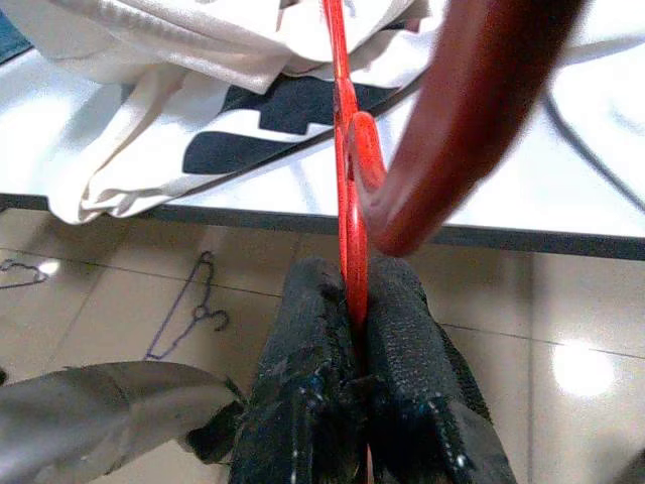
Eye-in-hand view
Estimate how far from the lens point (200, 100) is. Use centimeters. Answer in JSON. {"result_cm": 22.4}
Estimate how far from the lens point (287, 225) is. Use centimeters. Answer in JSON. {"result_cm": 19.4}
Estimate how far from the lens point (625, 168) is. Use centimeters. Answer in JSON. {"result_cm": 14.8}
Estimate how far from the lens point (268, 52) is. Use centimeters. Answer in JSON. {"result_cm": 19.4}
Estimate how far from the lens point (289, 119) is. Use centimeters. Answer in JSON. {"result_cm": 20.2}
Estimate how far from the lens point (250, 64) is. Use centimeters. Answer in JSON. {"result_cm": 19.6}
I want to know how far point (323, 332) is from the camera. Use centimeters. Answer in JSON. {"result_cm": 6.3}
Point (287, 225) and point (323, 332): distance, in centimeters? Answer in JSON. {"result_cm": 13.4}
